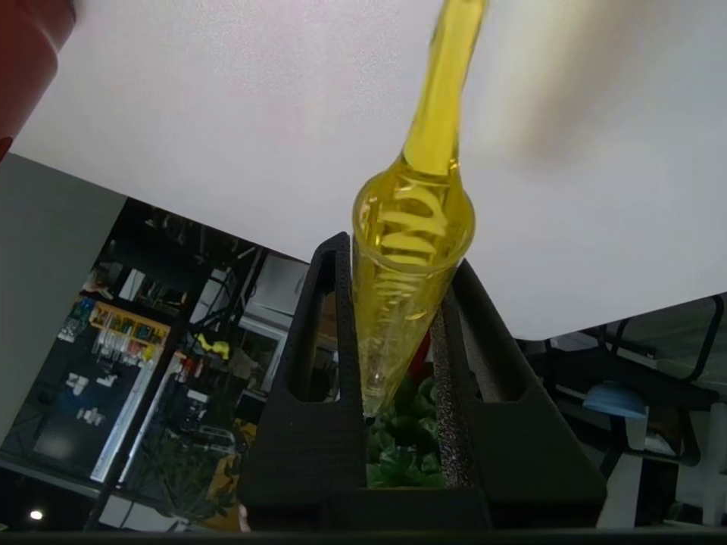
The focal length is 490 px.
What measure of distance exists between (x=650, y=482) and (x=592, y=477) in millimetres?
3699

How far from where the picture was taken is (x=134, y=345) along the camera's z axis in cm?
216.2

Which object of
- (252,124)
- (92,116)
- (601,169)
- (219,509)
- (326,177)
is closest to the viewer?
(601,169)

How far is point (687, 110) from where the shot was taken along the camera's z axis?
172mm

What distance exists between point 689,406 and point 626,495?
1.029m

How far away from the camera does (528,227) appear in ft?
0.924

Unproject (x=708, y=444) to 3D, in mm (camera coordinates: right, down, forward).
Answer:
(2006, 1003, 2887)

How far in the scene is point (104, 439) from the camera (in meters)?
3.786

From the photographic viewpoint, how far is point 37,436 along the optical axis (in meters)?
3.777

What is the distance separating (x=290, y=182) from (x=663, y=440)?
8.104 feet

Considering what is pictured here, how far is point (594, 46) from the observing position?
0.161m

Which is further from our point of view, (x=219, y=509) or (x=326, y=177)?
(x=219, y=509)

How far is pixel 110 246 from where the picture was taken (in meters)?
1.610

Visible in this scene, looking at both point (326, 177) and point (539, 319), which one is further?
point (539, 319)

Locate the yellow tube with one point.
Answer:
(409, 249)

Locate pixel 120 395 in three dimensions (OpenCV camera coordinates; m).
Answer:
(-1.942, 0.984, 3.835)

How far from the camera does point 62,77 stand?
0.298 metres

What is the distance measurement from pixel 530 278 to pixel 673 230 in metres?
0.113
